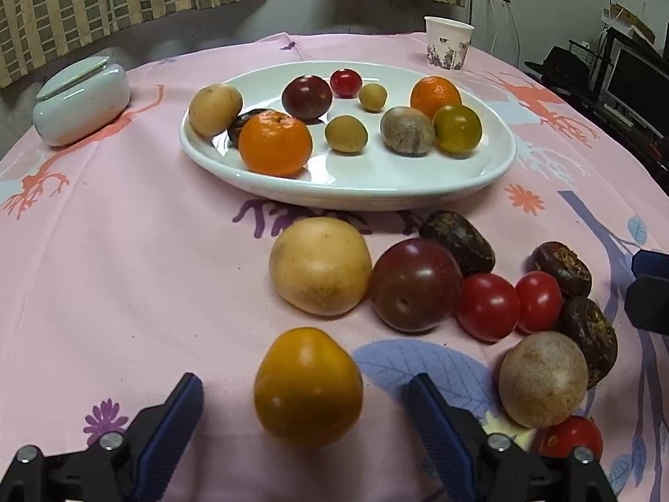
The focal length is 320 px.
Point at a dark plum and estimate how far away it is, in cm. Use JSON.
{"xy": [416, 284], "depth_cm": 11.9}
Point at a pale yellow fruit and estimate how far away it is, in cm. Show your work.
Location: (319, 265)
Endpoints: (271, 250), (368, 280)
Size in pixels = sqrt((368 - 271)^2 + (280 - 250)^2) = 102 px
Actual size: about 4.3 cm
Depth = focal length * actual size / size in pixels = 320 * 4.3 / 102 = 13.5 cm
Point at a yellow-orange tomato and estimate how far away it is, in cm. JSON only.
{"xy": [307, 387], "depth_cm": 9.5}
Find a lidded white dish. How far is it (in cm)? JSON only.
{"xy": [81, 102], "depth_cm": 25.9}
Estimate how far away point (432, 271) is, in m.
0.118
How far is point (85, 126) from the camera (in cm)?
28.2
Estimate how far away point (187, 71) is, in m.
0.371
